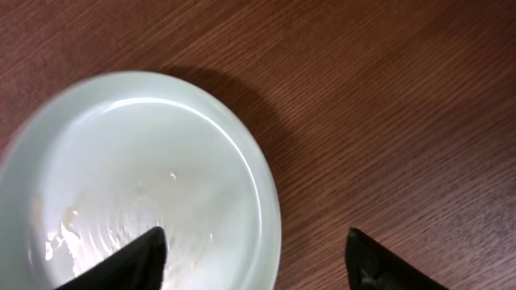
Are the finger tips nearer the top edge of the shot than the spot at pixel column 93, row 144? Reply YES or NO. NO.
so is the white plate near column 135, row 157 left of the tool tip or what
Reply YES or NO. YES.
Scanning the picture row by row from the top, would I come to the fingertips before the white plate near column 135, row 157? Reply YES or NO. NO.
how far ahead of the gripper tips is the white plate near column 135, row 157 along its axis The along-axis distance from the fingertips to the white plate near column 135, row 157 works out to 8.4 cm.
